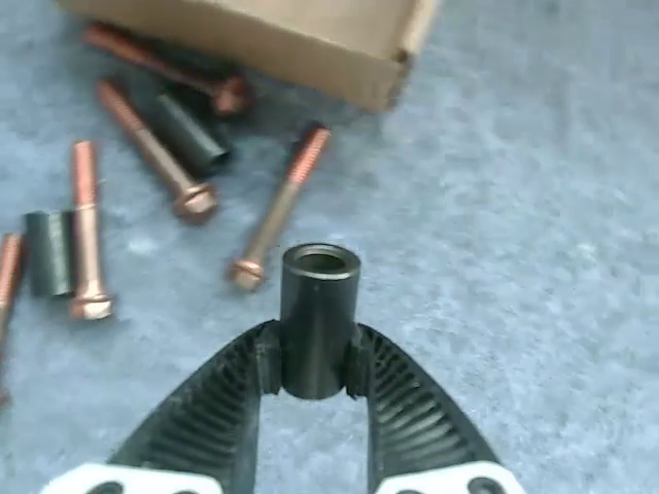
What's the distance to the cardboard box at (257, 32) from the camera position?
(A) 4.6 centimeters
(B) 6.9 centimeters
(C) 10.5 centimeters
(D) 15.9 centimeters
D
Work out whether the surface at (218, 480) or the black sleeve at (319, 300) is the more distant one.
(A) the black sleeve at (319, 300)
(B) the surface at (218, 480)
A
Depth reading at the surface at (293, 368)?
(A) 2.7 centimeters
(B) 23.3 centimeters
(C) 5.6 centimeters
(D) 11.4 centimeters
D
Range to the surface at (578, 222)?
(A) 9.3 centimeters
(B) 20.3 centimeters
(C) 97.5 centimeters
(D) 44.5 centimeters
B
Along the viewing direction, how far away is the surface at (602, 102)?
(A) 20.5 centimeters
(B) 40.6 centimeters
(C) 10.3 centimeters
A
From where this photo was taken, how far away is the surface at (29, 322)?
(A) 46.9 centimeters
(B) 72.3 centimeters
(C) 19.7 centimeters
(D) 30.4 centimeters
C
